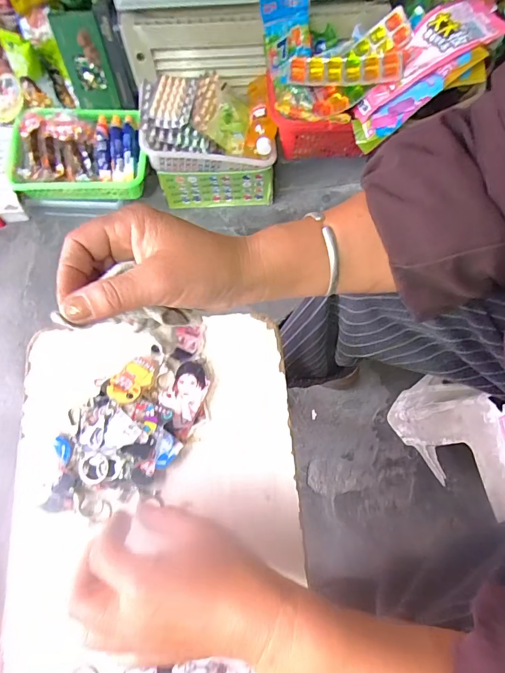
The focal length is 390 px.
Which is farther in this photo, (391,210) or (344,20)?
(344,20)

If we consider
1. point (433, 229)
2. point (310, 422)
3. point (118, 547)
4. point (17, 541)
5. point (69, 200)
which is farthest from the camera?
point (69, 200)

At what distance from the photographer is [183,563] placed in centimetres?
22.2

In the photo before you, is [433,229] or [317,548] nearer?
[433,229]

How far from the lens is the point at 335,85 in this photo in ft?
2.57

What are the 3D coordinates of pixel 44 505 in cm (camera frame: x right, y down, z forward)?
(-16.8, 13.8, 31.5)

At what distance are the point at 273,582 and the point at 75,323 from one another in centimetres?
19.5

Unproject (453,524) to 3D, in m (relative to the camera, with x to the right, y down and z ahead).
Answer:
(0.374, 0.349, 0.685)

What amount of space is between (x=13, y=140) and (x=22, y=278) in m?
0.27

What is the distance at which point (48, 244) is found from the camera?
0.92 m

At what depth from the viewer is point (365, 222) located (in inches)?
11.00

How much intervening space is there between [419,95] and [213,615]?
841mm

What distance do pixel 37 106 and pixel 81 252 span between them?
809 millimetres

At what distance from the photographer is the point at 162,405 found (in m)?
0.34

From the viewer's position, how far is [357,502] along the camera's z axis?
2.377ft

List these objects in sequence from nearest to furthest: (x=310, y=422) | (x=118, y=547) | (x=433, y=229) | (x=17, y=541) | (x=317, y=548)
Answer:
(x=118, y=547)
(x=433, y=229)
(x=17, y=541)
(x=317, y=548)
(x=310, y=422)

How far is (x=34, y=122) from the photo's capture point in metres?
0.85

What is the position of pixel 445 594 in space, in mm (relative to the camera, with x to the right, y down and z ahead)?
(161, 215, 303)

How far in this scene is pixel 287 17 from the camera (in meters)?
0.76

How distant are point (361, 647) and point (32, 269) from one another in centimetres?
94.0

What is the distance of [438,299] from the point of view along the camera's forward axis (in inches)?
11.96

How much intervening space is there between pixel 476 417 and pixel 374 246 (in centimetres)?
34.9

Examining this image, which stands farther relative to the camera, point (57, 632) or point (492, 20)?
point (492, 20)
